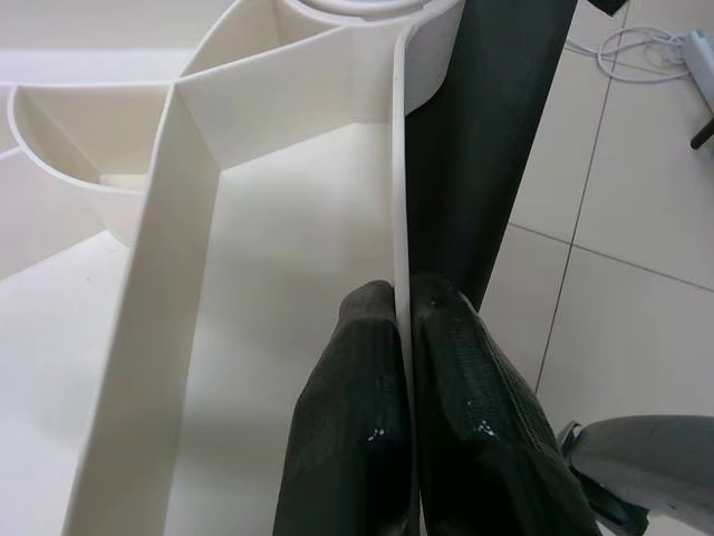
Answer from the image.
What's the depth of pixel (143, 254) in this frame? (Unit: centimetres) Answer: It's 11.6 centimetres away.
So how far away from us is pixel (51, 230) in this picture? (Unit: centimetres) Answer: Around 15.5 centimetres.
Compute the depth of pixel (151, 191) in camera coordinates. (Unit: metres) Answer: Close to 0.124 metres.
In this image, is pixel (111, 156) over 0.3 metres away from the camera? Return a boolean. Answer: false
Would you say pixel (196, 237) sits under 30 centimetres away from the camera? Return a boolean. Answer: true
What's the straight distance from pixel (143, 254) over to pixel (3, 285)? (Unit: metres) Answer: They're about 0.084 metres apart.
